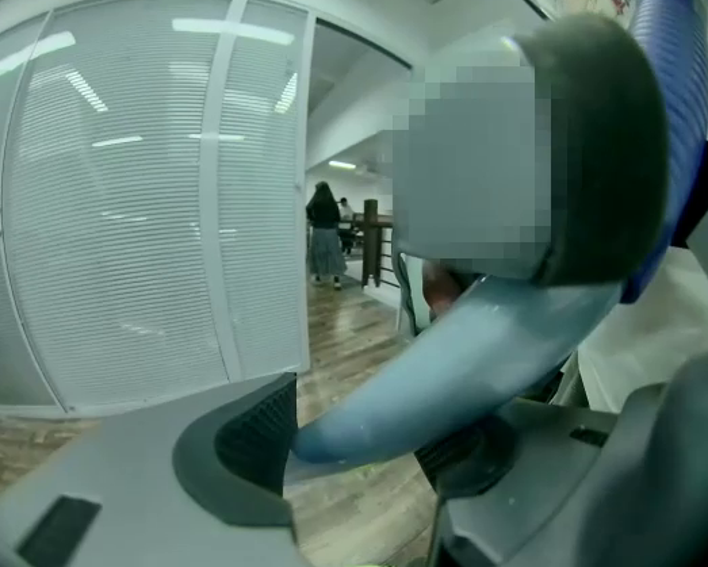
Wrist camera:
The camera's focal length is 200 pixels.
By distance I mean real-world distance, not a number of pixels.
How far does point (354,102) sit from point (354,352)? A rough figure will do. ~3.66 m
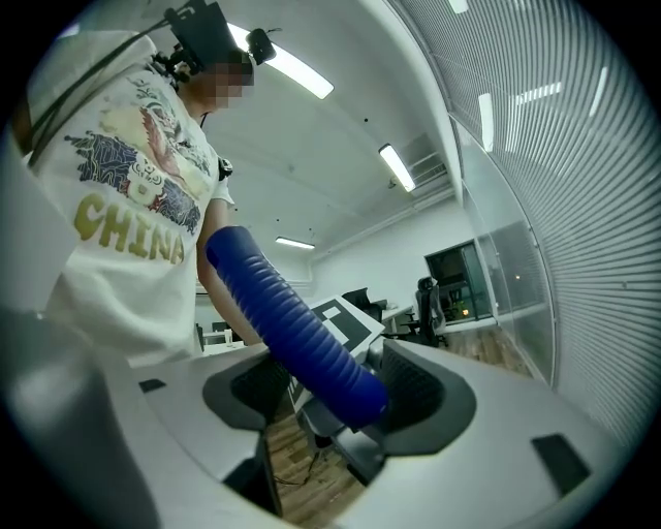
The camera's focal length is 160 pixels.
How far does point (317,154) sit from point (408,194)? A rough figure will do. ~2.56 m
